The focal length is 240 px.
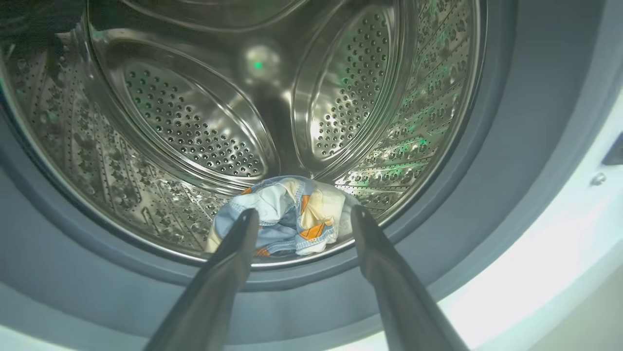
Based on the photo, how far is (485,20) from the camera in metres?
0.143

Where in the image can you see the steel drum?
(194, 122)

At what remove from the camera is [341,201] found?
0.267 m

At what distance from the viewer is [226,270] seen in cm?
7.5

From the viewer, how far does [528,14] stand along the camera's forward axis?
11.2cm

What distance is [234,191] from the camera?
1.558ft
